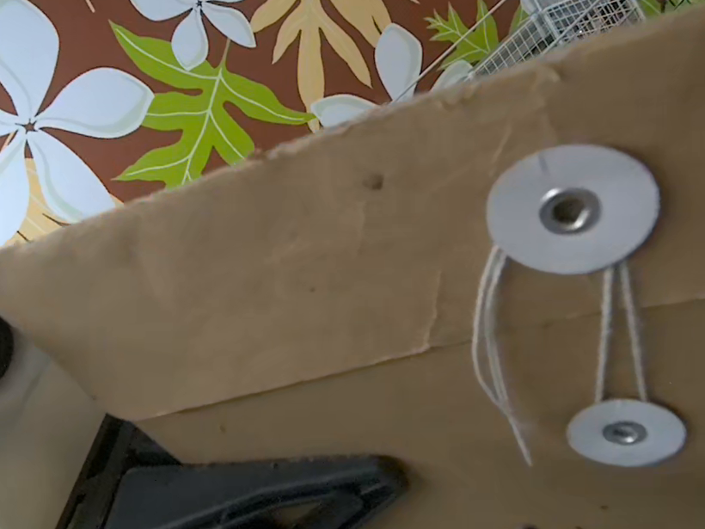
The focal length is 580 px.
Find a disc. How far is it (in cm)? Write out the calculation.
Location: (573, 202)
Edge pixels: (487, 209), (659, 209)
Span in the image = 659 - 487 = 172 px
Real span ≈ 2.5 cm
Distance = focal length * real span / span in the image = 580 * 2.5 / 172 = 8.4 cm
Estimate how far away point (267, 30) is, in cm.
70.3
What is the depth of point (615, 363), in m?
0.111
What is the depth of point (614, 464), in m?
0.133
